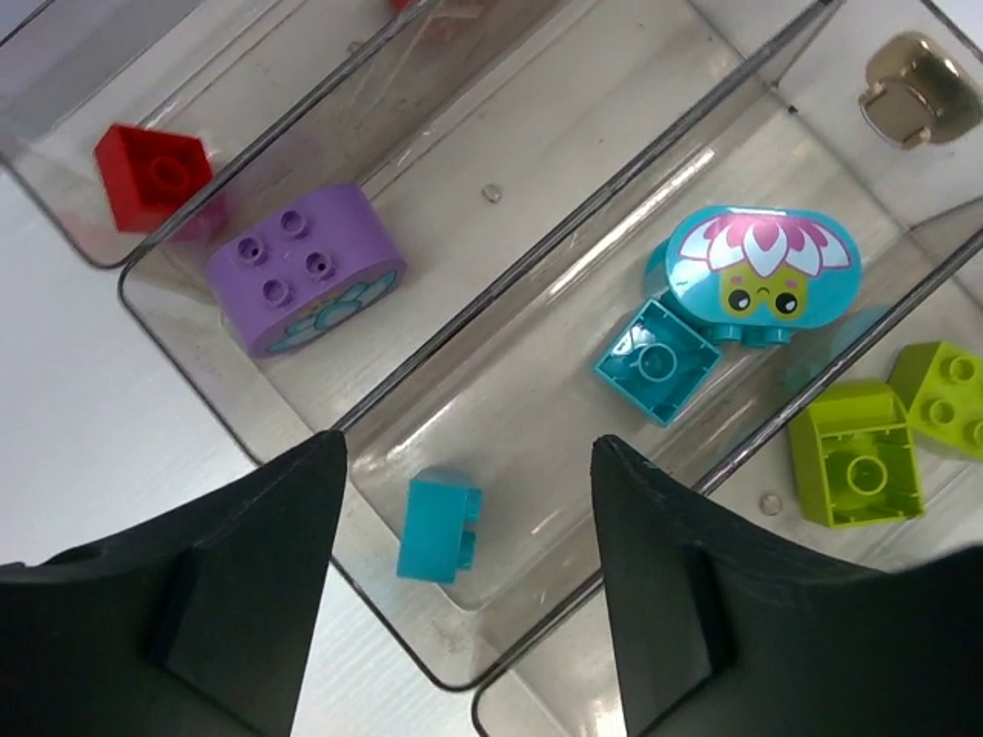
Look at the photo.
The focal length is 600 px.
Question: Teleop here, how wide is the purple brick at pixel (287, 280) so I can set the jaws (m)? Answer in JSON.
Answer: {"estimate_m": 0.059}

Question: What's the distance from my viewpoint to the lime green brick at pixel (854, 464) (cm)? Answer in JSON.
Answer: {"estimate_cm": 19.9}

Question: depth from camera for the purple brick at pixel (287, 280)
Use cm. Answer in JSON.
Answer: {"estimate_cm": 18.9}

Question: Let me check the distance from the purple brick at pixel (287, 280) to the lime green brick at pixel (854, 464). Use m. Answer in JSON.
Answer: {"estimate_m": 0.196}

